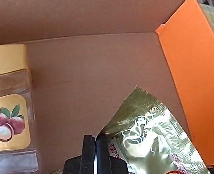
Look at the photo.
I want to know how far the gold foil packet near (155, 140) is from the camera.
122 millimeters
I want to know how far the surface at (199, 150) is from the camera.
233 millimeters
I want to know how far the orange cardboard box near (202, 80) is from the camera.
227 millimeters
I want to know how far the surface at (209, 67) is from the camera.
215 millimeters
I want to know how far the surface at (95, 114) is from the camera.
236 millimeters
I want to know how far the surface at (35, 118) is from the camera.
216 millimeters
